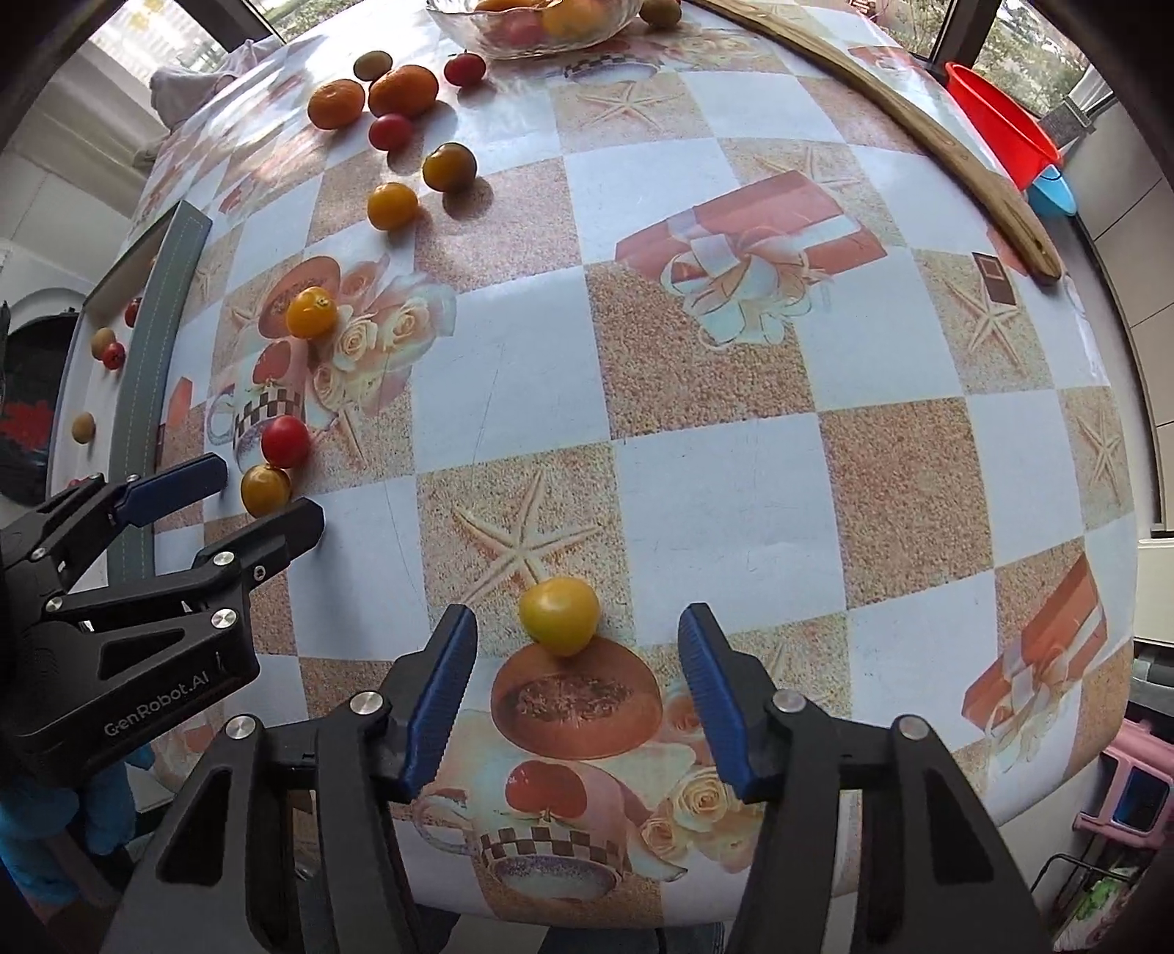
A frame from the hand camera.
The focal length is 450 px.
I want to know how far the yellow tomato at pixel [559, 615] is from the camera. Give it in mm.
116 millimeters.

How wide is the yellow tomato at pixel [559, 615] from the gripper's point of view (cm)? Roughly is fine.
2 centimeters.

